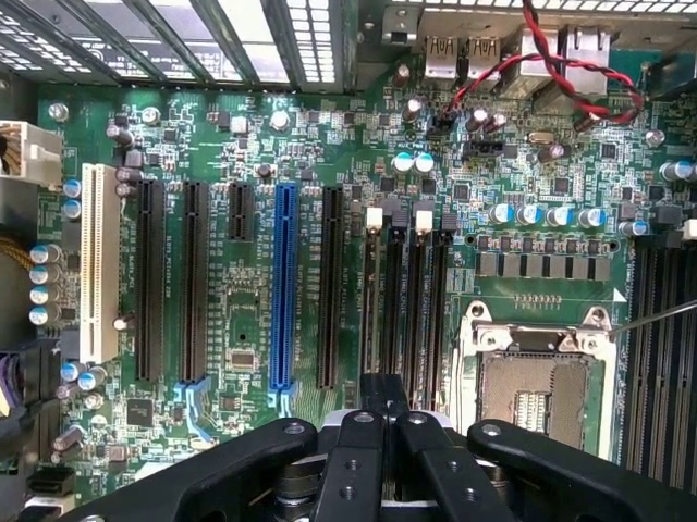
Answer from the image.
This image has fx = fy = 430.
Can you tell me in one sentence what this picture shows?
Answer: A black gripper reaches in from the bottom over a green computer motherboard with white, black and blue slots, a metal-framed processor socket, and a twisted red and black wire near the top right.
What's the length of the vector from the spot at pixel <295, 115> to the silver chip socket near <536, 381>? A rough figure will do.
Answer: approx. 0.16 m
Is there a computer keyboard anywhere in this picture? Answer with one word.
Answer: No
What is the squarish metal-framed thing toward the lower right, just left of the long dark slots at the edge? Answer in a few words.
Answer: An empty CPU socket
